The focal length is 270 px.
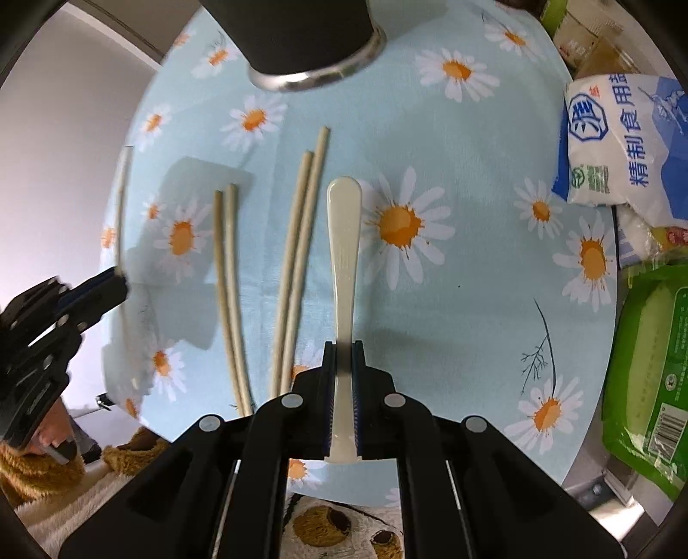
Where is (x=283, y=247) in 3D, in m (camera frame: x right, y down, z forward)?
(-0.034, -0.023, 0.153)

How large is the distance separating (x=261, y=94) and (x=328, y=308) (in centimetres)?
17.3

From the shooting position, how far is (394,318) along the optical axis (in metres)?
0.140

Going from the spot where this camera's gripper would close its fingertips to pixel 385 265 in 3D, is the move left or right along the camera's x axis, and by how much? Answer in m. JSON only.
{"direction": "right", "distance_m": 0.022}

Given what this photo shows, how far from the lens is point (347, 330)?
0.413 ft

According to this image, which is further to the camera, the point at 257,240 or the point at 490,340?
the point at 257,240

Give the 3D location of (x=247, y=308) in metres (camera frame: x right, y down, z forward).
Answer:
(-0.059, 0.015, 0.158)

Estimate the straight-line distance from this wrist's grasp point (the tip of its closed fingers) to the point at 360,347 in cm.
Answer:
1.6

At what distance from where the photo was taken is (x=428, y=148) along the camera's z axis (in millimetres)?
136

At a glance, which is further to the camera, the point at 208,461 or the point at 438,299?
the point at 438,299

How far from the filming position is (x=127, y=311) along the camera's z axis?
188 mm

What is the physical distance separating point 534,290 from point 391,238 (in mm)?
91

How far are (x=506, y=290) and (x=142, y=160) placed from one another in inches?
12.98

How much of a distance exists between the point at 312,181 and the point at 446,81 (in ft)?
0.400

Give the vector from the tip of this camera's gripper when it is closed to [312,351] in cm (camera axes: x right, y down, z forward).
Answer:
(-1.8, 0.2, 2.0)

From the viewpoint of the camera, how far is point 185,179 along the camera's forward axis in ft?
0.569

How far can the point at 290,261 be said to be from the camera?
0.494 feet

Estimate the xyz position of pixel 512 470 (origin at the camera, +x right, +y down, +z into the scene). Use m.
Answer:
(0.045, 0.049, 0.045)

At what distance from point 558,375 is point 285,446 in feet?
0.530

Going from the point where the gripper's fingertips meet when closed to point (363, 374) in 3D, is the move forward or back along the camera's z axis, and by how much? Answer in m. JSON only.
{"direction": "back", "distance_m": 0.033}

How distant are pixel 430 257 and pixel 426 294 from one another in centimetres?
2.0

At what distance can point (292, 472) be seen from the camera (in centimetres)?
15.2

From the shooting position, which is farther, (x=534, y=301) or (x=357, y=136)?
(x=357, y=136)

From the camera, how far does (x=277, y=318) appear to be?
0.152m

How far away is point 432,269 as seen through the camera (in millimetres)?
136
